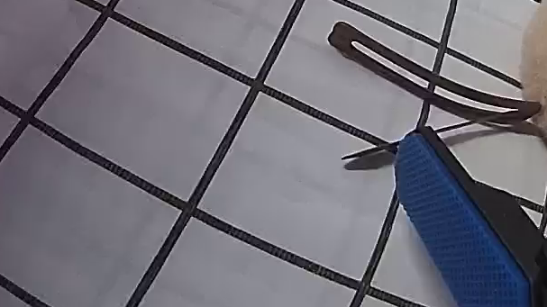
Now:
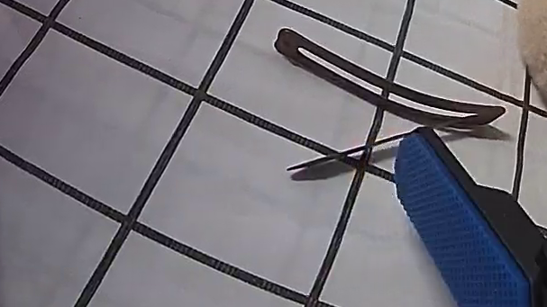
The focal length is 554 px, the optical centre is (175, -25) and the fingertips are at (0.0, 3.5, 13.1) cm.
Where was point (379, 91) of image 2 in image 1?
[426, 85]
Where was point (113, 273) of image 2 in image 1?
[174, 259]
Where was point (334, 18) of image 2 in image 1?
[383, 14]
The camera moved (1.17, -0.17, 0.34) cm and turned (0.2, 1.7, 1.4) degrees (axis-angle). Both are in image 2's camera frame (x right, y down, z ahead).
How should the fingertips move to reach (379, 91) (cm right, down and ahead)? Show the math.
In image 1: (426, 85)
Lens distortion: too large to triangulate
Estimated depth ≈ 14.4 cm
Right of the camera ≈ 5.7 cm
Down from the camera ≈ 3.2 cm
Offset = (right, down, depth) - fingertips = (5.7, 3.2, 14.4) - (0.0, 3.5, 13.1) = (5.7, -0.3, 1.3) cm
Would closing now pinch that exact spot? no
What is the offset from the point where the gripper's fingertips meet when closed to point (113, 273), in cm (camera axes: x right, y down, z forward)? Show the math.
In image 1: (174, 259)
Lens distortion: too large to triangulate
Estimated depth ≈ 11.2 cm
Right of the camera ≈ -1.4 cm
Down from the camera ≈ 6.8 cm
Offset = (right, down, depth) - fingertips = (-1.4, 6.8, 11.2) - (0.0, 3.5, 13.1) = (-1.4, 3.3, -1.9) cm
Would closing now pinch that exact spot? no
